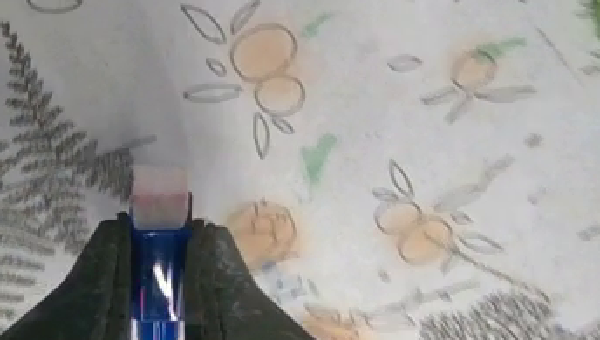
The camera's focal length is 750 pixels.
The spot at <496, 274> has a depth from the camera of 18.7 cm.
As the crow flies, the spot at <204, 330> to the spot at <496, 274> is 11.4 cm.
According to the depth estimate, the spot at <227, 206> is 16.3 cm from the camera.
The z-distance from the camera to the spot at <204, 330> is 8.8 cm.
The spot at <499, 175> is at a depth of 17.2 cm.
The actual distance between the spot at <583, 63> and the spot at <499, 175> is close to 2.9 cm.
